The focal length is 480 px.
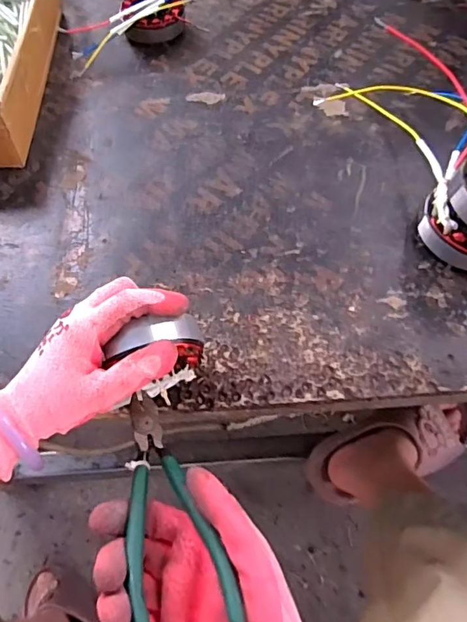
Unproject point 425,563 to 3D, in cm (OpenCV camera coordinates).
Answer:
(17.4, 22.6, 54.4)

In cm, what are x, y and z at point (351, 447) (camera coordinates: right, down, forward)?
(15.4, 17.5, 74.8)

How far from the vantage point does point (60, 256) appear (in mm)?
452

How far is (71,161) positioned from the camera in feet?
1.637

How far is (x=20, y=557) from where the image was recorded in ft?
2.902

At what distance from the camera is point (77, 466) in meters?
0.797

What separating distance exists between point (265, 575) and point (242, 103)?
0.457 meters

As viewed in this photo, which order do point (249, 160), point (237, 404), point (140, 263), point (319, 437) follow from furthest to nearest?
point (319, 437), point (249, 160), point (140, 263), point (237, 404)

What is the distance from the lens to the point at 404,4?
640mm

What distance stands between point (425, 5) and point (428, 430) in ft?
1.915

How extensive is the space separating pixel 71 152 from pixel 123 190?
0.084 metres

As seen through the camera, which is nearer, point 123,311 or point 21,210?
point 123,311

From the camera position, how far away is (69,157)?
1.645 ft

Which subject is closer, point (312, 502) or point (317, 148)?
point (317, 148)

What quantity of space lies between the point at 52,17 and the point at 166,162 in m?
0.272

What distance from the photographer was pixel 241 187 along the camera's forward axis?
498 millimetres

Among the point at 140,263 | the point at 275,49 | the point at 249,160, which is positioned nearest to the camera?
the point at 140,263

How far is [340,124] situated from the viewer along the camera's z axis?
0.540 meters

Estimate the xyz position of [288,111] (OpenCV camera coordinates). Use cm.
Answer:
(6.5, -23.6, 54.4)

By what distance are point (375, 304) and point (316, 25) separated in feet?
1.345

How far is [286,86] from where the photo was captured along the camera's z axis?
1.852 feet

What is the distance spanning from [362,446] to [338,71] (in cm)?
49.9

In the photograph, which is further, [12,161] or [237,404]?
[12,161]
